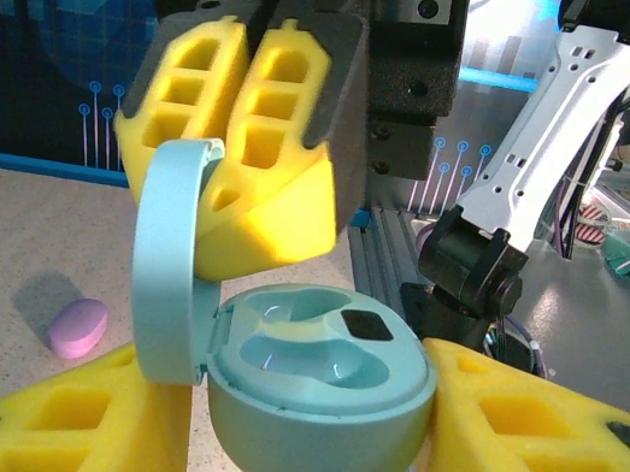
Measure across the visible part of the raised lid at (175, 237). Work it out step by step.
Physical size ≈ 3.8 cm
Edges: (175, 141), (175, 383)
Size in the image = 383 − 141 = 242 px
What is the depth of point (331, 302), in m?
0.101
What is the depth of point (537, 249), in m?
0.733
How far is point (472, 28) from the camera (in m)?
0.652
